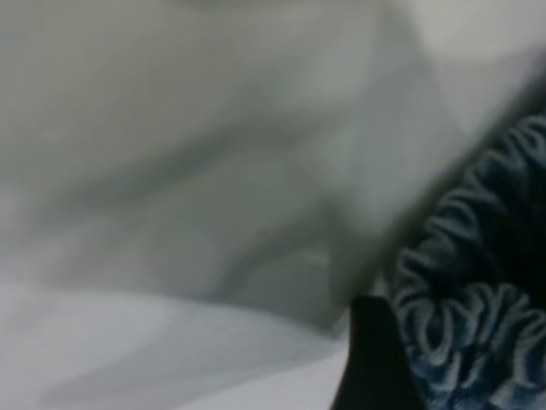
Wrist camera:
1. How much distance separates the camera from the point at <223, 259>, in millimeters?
93
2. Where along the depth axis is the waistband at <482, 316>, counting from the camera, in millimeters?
110
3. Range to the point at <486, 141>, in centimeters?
10.7
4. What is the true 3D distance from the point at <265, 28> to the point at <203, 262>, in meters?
0.037
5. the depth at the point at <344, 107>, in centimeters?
8.6
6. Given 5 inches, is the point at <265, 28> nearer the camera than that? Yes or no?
Yes
